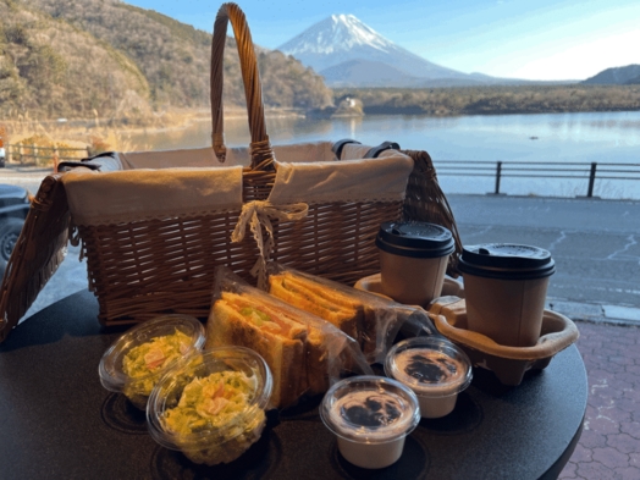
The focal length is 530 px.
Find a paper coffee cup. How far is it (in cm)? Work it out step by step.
Location: (506, 291)
Endpoints: (498, 243), (514, 346)
Apparent span = sqrt((514 - 498)^2 + (346 - 243)^2) = 104 px
True span ≈ 9.4 cm
Distance from the camera = focal length * true span / apparent span = 530 * 9.4 / 104 = 47.9 cm
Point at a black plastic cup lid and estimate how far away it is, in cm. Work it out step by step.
Location: (506, 261)
Endpoints: (459, 259), (555, 264)
Apparent span = sqrt((555 - 459)^2 + (264 - 259)^2) = 96 px
True span ≈ 8.4 cm
Distance from the camera = focal length * true span / apparent span = 530 * 8.4 / 96 = 46.4 cm
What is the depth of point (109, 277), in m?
0.573
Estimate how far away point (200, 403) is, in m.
0.422
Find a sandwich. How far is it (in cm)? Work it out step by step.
Location: (272, 342)
Endpoints: (218, 298), (327, 386)
Apparent span = sqrt((327 - 218)^2 + (386 - 298)^2) = 140 px
True span ≈ 12.6 cm
Distance from the camera = focal length * true span / apparent span = 530 * 12.6 / 140 = 47.7 cm
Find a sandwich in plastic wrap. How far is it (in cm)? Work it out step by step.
Location: (349, 309)
Endpoints: (269, 277), (432, 334)
Apparent span = sqrt((432 - 269)^2 + (334 - 277)^2) = 173 px
True span ≈ 17.2 cm
Distance from the camera = focal length * true span / apparent span = 530 * 17.2 / 173 = 52.7 cm
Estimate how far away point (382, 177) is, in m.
0.640
